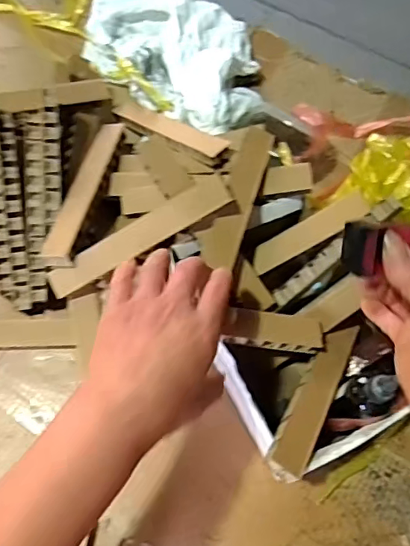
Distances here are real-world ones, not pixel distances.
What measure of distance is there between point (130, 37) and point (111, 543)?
0.597 meters

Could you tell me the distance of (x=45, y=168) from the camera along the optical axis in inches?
21.11

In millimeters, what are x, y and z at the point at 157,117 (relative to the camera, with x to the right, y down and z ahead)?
(-57, -189, 616)

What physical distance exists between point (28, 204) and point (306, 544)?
42.6 centimetres

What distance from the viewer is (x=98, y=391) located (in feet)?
1.041

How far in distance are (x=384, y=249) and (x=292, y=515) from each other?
28.9cm

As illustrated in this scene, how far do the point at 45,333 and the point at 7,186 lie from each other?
155 mm

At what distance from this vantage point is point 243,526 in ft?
1.591

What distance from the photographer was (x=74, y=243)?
0.499 metres

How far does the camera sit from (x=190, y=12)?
67.9 centimetres

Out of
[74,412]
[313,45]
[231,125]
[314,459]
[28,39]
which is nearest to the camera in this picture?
[74,412]

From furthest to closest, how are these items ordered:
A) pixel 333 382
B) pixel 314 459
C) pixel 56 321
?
pixel 56 321 > pixel 333 382 > pixel 314 459

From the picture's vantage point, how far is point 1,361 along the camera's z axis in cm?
53.5

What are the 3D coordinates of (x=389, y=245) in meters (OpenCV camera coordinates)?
(0.123, -0.019, 0.338)

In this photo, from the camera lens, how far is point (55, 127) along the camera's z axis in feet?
1.775

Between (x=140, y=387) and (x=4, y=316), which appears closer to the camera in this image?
(x=140, y=387)

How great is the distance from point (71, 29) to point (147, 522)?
0.617 metres

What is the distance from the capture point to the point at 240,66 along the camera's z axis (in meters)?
0.636

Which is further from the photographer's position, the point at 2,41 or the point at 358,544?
the point at 2,41

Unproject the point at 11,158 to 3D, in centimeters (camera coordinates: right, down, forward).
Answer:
(-19.6, -11.7, 52.4)

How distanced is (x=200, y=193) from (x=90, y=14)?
16.20 inches

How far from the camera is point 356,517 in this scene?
489 mm
